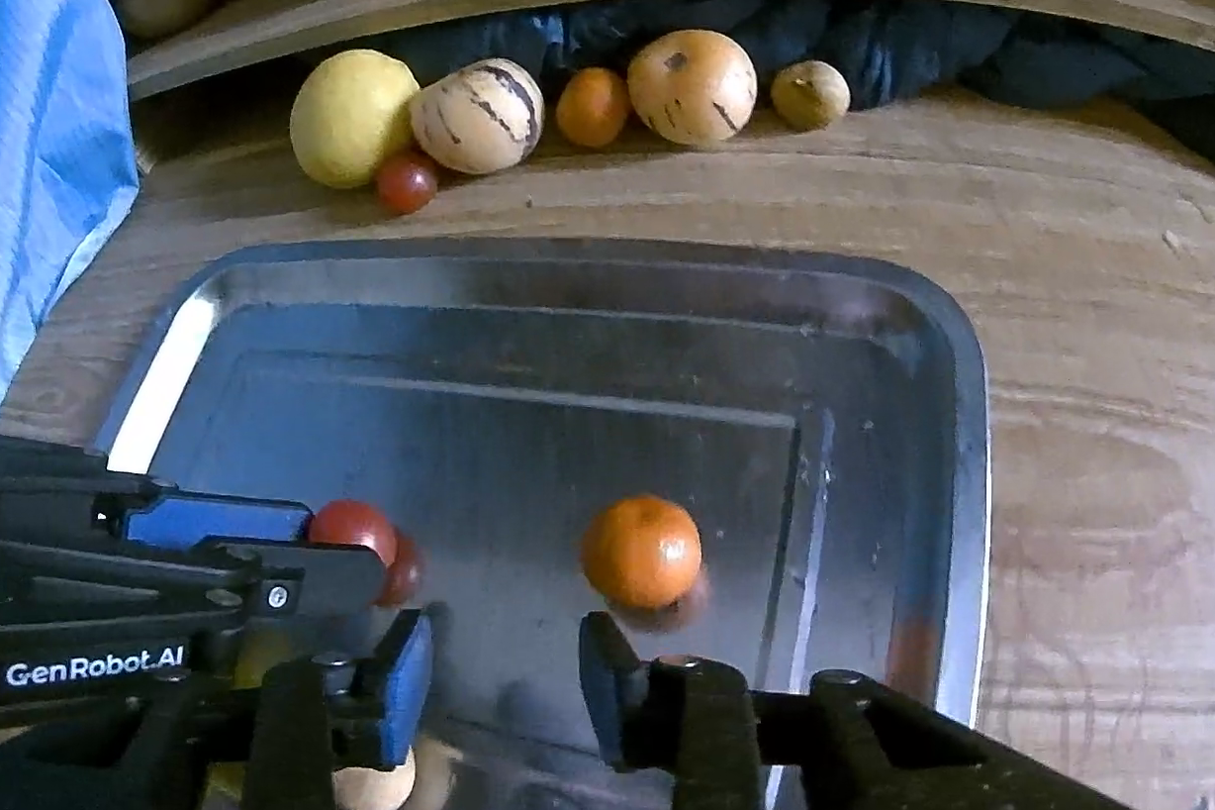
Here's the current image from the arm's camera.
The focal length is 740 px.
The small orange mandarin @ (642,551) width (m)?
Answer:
I'd estimate 0.030 meters.
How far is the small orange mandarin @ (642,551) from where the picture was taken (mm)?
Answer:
Around 173 millimeters.
